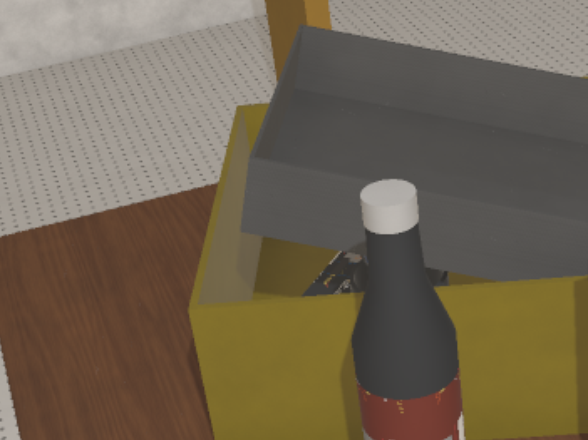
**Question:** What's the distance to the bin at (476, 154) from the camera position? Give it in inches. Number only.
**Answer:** 41

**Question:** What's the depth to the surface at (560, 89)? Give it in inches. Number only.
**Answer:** 41

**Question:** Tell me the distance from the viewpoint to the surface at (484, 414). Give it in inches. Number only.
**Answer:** 35

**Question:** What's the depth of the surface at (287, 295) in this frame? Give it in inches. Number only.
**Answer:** 43

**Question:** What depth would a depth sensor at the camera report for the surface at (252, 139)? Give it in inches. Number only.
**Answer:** 45

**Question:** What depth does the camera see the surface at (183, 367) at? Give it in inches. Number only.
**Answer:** 41

